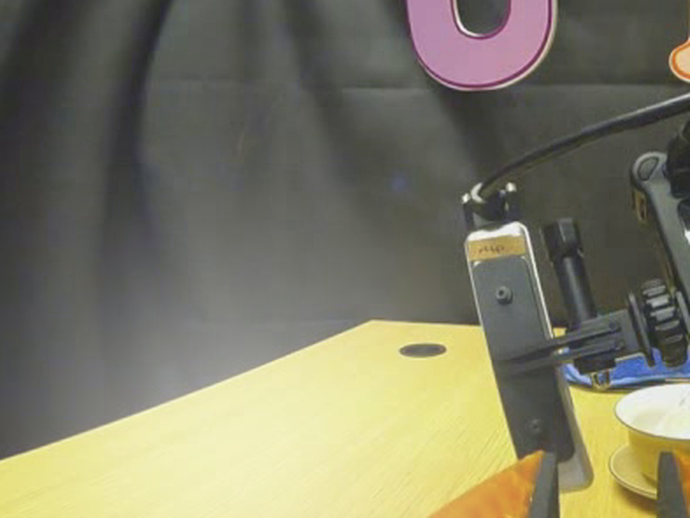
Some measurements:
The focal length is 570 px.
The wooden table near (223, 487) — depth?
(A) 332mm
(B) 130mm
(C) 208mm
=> (A)
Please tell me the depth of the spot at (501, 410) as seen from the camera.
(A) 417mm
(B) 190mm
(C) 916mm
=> (A)
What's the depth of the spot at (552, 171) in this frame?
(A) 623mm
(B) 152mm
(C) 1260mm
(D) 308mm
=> (A)
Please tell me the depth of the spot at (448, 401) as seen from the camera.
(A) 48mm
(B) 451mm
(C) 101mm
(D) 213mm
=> (B)
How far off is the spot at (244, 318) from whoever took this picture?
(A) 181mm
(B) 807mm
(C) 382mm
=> (B)
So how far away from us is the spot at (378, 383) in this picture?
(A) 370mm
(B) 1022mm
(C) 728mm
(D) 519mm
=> (D)
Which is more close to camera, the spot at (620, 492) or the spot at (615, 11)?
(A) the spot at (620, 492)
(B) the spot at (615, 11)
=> (A)
